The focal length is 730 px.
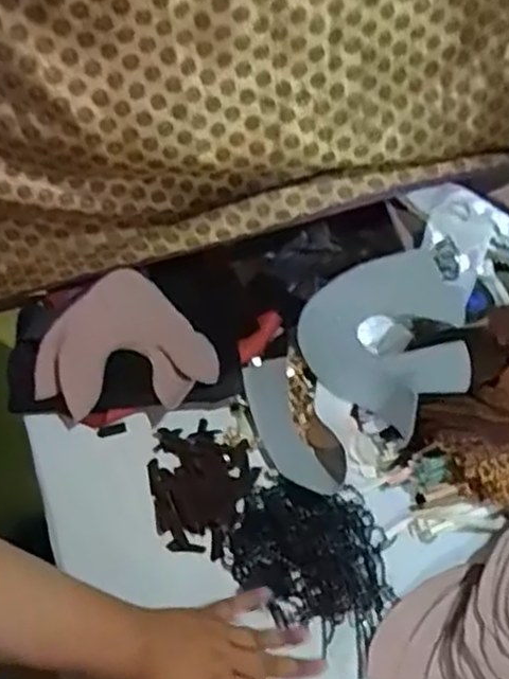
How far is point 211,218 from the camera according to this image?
0.87m

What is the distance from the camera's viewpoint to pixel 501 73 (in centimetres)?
86.4

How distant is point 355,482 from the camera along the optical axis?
74.6 centimetres

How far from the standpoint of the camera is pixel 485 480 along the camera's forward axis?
2.335ft

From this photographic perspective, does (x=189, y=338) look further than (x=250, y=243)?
No

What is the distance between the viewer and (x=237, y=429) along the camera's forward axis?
777mm

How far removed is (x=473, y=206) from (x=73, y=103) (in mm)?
453

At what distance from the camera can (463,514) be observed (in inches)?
28.43

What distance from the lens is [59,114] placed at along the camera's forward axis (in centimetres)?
73.6

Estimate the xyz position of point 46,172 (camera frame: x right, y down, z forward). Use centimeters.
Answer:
(-21.8, -16.8, 79.3)

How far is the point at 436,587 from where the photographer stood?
0.68 m

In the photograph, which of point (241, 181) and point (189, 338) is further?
point (241, 181)

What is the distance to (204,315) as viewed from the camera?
0.92 metres

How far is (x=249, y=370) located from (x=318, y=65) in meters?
0.30

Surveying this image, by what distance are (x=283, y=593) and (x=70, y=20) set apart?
0.55m

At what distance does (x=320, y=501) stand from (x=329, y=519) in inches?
0.89

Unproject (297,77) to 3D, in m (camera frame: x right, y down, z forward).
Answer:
(0.039, -0.249, 0.793)

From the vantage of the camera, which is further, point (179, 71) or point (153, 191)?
point (153, 191)

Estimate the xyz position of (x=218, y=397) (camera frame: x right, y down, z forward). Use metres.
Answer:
(-0.039, 0.065, 0.782)

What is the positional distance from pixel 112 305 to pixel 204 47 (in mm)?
259

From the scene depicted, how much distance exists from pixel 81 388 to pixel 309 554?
0.975 feet
